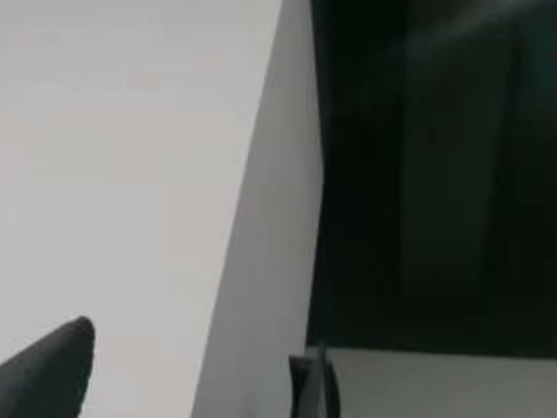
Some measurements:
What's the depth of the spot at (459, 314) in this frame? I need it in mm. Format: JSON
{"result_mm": 2712}
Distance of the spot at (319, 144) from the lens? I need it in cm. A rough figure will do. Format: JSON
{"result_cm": 213}
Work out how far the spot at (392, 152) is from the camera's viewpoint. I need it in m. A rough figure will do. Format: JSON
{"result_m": 2.40}
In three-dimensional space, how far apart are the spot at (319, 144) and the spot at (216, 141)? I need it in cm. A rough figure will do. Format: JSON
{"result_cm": 96}
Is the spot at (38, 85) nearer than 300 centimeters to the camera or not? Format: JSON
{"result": true}
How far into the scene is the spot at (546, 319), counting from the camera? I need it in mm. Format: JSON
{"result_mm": 2656}
